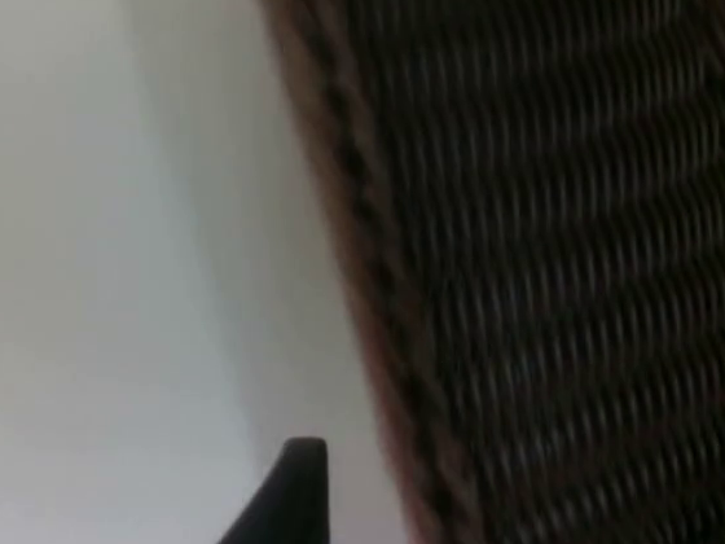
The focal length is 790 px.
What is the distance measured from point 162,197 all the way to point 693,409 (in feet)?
0.606

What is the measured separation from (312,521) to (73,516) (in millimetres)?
150

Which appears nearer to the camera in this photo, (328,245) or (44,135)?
(44,135)

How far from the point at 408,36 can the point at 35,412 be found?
15.3 centimetres

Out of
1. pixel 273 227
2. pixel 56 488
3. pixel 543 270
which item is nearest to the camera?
pixel 56 488

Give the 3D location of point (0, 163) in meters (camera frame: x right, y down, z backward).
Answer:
(-0.097, -0.029, -0.213)

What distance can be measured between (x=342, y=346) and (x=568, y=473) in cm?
8.3

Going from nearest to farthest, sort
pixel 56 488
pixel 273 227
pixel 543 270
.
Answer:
pixel 56 488, pixel 273 227, pixel 543 270

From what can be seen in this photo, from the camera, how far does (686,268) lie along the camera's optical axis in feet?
0.889

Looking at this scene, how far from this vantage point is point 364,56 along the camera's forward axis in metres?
0.243

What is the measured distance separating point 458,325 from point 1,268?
0.131 meters

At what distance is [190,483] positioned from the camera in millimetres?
220

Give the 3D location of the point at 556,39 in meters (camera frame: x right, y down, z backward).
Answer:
(0.063, -0.076, -0.261)

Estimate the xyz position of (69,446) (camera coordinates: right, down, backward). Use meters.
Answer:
(-0.078, 0.046, -0.212)

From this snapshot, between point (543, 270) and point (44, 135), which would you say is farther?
point (543, 270)

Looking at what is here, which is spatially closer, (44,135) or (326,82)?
(44,135)

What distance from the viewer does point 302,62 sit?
23.9 centimetres

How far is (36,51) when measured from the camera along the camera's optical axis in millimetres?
219

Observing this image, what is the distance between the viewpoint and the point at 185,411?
0.726ft

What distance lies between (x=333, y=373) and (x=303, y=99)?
8.3 centimetres

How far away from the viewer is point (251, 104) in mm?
235

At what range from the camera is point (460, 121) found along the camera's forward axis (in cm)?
24.9

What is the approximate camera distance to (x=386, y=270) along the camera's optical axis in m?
0.241
